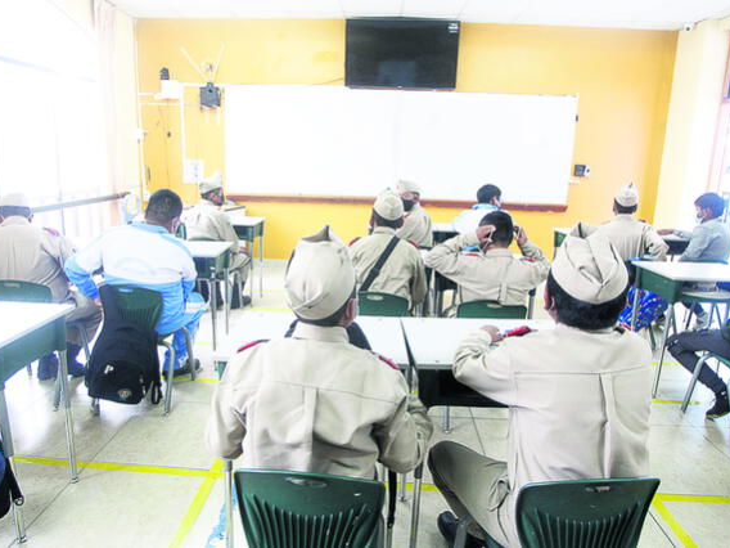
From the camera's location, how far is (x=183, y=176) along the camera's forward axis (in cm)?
696

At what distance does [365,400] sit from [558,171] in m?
6.45

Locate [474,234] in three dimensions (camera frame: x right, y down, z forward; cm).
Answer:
(68, -24, 324)

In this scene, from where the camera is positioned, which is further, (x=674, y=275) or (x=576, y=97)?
(x=576, y=97)

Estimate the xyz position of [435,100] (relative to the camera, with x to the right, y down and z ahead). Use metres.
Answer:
(0.90, -2.22, 6.71)

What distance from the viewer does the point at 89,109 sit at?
5.98m

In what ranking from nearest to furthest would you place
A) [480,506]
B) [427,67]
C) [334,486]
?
[334,486]
[480,506]
[427,67]

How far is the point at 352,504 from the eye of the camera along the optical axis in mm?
1207

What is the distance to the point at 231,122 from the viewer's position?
6.77m

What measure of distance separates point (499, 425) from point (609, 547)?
1717 mm

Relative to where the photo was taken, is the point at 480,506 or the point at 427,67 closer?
the point at 480,506

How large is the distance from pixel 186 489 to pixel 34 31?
16.1 feet

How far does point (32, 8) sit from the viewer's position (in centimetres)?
494

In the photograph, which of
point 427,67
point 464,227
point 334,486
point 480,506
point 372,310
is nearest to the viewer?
point 334,486

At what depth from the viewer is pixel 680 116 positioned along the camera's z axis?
259 inches

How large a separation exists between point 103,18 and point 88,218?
2.26m

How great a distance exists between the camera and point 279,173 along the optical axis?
6.91 meters

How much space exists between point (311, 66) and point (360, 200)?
1.82 meters

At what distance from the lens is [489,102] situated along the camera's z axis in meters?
6.72

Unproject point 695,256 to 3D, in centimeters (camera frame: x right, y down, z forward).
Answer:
(277, -15, 443)

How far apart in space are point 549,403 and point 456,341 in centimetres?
83

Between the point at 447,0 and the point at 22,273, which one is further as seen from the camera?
the point at 447,0

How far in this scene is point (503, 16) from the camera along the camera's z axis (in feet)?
20.6
